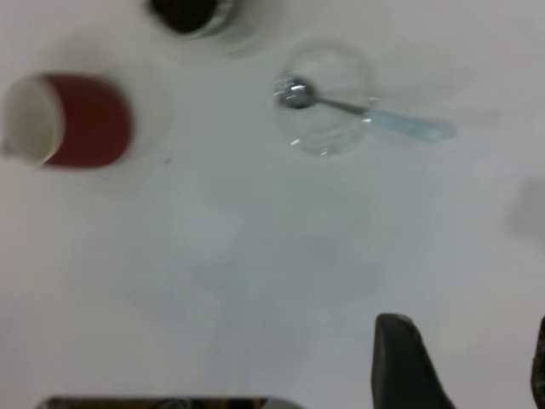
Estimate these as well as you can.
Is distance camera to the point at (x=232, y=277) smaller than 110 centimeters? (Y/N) Y
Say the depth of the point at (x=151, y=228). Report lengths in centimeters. Roughly 52.3 centimeters
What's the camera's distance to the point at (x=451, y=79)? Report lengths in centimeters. Roughly 37.6 centimeters
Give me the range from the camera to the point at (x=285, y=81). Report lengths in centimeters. Roughly 43.2 centimeters
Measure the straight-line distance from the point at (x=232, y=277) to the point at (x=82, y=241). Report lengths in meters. Roughly 0.189 meters
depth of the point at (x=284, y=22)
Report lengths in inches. Roughly 16.6 inches
